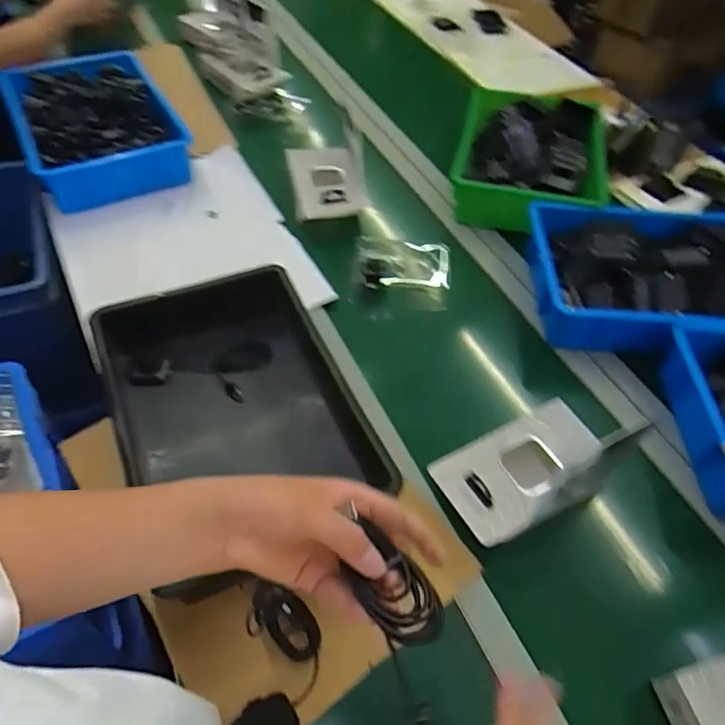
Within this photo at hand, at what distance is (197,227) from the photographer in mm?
1035

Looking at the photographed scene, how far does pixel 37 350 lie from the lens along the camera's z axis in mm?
1029

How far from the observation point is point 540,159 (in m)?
1.074

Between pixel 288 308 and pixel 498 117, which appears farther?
pixel 498 117

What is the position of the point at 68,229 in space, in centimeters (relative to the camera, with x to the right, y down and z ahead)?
(-54.5, -24.6, 104.8)

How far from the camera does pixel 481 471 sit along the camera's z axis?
663 millimetres

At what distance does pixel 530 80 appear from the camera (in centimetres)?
166.5

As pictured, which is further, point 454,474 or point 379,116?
point 379,116

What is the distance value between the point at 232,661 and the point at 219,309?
46.9cm

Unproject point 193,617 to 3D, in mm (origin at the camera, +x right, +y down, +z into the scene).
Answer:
(-182, 275, 591)

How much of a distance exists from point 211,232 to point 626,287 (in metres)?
0.726

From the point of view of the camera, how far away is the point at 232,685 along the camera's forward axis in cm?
55.1

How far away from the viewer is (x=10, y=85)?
1154mm

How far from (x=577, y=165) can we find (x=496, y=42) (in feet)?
2.664

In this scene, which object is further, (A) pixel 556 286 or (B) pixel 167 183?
(B) pixel 167 183

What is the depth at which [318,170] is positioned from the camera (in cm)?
109.7

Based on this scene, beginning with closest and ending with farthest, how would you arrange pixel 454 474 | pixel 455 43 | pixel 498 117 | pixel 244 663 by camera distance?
pixel 244 663
pixel 454 474
pixel 498 117
pixel 455 43

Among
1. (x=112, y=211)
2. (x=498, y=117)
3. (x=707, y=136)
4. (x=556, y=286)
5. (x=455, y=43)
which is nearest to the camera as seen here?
(x=556, y=286)

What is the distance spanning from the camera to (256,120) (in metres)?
1.277

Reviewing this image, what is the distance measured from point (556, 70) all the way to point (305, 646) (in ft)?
5.680

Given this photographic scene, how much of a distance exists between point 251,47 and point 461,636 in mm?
1343

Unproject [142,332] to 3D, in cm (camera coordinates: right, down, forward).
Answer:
(-31.6, -4.3, 80.2)

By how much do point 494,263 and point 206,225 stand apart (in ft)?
1.745
